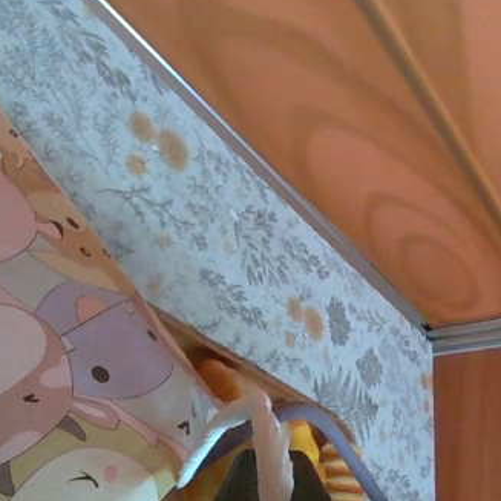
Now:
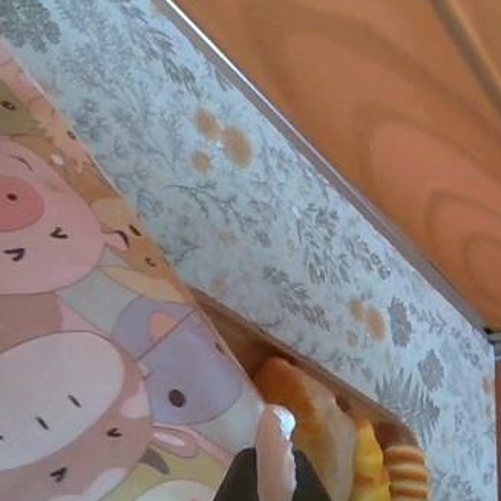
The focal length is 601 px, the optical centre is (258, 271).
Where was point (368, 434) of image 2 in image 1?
[304, 432]
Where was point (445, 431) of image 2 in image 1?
[383, 427]
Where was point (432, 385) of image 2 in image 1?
[371, 382]
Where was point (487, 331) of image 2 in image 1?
[426, 328]
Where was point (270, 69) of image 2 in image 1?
[207, 72]
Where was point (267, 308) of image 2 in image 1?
[203, 311]
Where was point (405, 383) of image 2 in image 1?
[343, 381]
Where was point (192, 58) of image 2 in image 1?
[127, 62]
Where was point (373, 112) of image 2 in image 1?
[310, 116]
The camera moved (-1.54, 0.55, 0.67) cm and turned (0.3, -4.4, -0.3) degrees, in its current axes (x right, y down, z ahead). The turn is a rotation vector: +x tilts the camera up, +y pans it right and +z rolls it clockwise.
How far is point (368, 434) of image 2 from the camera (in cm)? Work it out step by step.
Match in image 1: (304, 432)
Lens distortion: small
Corrected for the turn = (304, 432) rotated by (-0.3, 4.4, 0.3) degrees = (350, 437)
Disparity in x = 350 - 368 = -18 px
Pixels from centre = 350 - 258 = 92 px
Depth = (focal length · move right - pixels from centre · move ahead) / disparity = (601 · (-1.54) - 92 · 0.67) / (-18) = (-925.54 - 61.64) / (-18) = -987.18 / (-18) = 54.8 cm
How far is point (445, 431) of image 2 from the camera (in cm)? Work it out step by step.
Match in image 1: (383, 427)
Lens distortion: small
Corrected for the turn = (383, 427) rotated by (-0.3, 4.4, 0.3) degrees = (431, 434)
Disparity in x = 431 - 445 = -14 px
Pixels from centre = 431 - 258 = 173 px
Depth = (focal length · move right - pixels from centre · move ahead) / disparity = (601 · (-1.54) - 173 · 0.67) / (-14) = (-925.54 - 115.91) / (-14) = -1041.45 / (-14) = 74.4 cm
